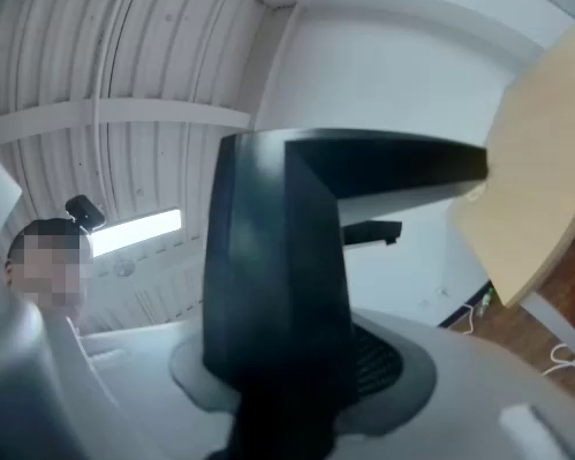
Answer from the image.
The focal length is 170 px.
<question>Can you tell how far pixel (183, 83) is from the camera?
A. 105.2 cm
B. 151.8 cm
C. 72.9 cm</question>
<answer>A.</answer>
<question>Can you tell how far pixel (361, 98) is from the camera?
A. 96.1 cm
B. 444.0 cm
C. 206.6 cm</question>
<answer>A.</answer>
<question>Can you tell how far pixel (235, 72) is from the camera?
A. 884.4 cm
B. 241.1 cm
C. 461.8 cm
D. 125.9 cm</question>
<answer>D.</answer>
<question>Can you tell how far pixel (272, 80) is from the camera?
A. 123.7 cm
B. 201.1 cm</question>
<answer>A.</answer>
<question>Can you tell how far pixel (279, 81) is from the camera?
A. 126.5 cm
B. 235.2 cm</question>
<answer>A.</answer>
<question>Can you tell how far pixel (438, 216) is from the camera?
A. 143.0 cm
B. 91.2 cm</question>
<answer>B.</answer>
